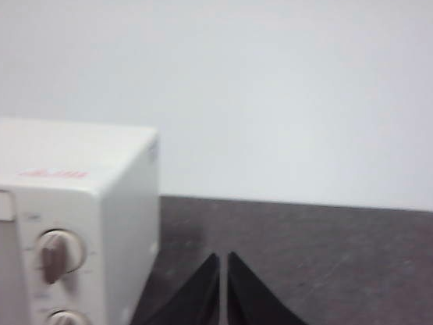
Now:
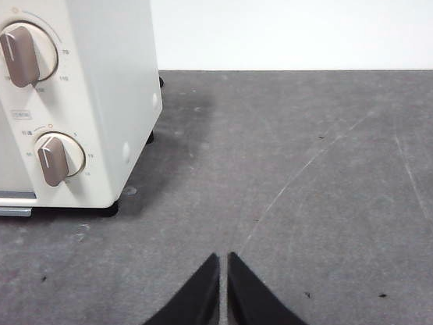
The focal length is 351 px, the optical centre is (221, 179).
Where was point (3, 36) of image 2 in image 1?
[47, 249]
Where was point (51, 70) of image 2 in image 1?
[76, 265]
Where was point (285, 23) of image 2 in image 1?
[269, 164]
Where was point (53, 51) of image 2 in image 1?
[82, 251]
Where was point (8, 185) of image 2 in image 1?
out of view
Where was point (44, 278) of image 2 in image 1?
out of view
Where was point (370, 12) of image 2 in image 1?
[341, 161]
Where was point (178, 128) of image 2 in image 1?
[170, 267]
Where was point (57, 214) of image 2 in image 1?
out of view
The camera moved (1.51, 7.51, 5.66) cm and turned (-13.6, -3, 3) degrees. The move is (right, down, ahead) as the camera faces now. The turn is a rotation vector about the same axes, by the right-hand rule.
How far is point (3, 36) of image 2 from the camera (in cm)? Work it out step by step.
Match in image 1: (47, 249)
Lens distortion: small
Without the rotation = (47, 249) rotated by (13.6, 3, -3) degrees = (74, 172)
Disparity in y = 172 − 36 = 136 px
Pixels from centre = 172 − 179 = -7 px
Depth = (focal length × move down − pixels from centre × move ahead) ÷ disparity = (351 × 7.51 − (-7) × 5.66) ÷ 136 = (2636.01 − (-39.62)) ÷ 136 = 2675.63 ÷ 136 = 19.7 cm
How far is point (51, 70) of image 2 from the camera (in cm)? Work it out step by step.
Match in image 1: (76, 265)
Lens distortion: small
Without the rotation = (76, 265) rotated by (13.6, 3, -3) degrees = (103, 186)
Disparity in y = 186 − 70 = 116 px
Pixels from centre = 186 − 179 = 7 px
Depth = (focal length × move down − pixels from centre × move ahead) ÷ disparity = (351 × 7.51 − 7 × 5.66) ÷ 116 = (2636.01 − 39.62) ÷ 116 = 2596.39 ÷ 116 = 22.4 cm
